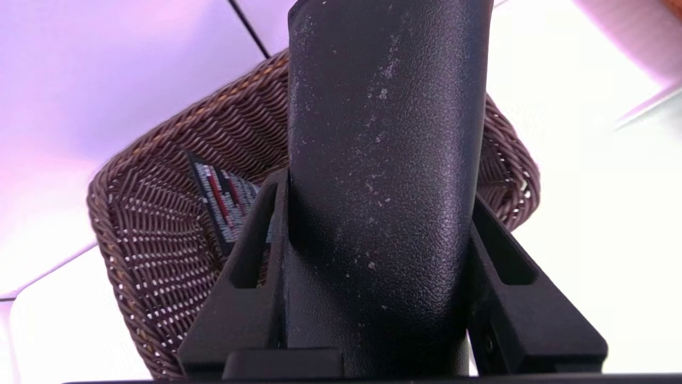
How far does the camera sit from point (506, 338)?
79 millimeters
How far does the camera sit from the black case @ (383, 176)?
102 millimeters
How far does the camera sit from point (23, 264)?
354 millimeters
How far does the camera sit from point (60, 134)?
237 millimeters
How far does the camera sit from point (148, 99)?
249 millimeters
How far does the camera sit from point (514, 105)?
333 millimeters
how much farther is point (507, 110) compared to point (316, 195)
218 millimeters
